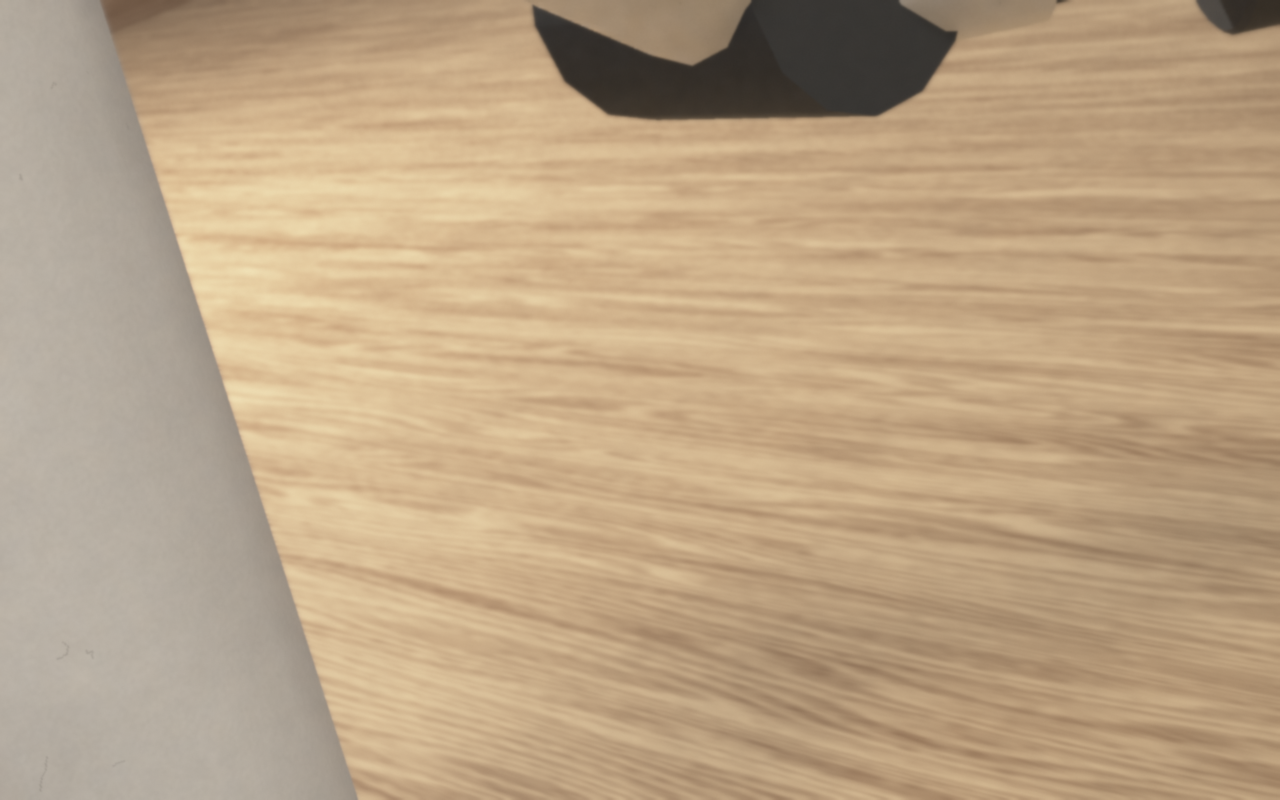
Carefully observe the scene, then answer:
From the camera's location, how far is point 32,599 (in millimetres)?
251

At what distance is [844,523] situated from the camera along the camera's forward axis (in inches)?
35.23

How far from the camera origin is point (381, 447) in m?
1.150

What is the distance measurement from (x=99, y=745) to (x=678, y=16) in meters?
0.248

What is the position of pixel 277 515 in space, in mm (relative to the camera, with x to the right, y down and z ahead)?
(-186, 59, 1098)

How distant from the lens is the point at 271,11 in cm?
299.1

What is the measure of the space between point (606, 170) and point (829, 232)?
0.338 m

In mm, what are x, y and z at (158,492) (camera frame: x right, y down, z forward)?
(-58, 11, 258)

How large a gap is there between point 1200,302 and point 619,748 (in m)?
0.401

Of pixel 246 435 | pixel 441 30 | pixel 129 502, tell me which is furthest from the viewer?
pixel 441 30

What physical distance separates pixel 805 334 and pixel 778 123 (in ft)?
1.548

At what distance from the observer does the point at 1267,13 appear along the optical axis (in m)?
0.509

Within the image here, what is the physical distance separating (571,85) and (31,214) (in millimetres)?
308

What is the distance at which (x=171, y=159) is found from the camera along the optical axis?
7.006ft

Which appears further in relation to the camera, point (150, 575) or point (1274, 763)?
point (1274, 763)

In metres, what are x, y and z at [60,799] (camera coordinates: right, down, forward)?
(-0.070, 0.048, 0.259)

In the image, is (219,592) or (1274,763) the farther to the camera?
(1274,763)

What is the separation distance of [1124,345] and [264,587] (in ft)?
2.510

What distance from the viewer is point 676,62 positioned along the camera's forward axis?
50.4cm

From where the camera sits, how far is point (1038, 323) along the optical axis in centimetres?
104.5

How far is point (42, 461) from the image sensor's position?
0.814 ft

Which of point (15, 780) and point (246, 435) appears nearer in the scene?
point (15, 780)

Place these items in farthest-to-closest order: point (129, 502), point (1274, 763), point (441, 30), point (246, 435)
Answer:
point (441, 30) > point (246, 435) > point (1274, 763) > point (129, 502)
